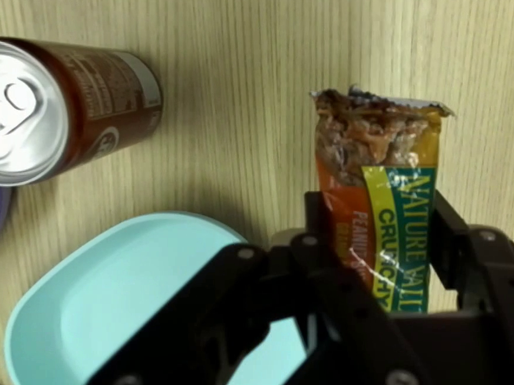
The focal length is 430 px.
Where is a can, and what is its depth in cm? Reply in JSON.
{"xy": [40, 105], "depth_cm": 15.9}
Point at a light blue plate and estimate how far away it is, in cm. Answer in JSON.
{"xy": [76, 317], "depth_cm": 29.3}
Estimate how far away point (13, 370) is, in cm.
27.1
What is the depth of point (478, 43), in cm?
24.4
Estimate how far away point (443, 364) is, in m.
0.080
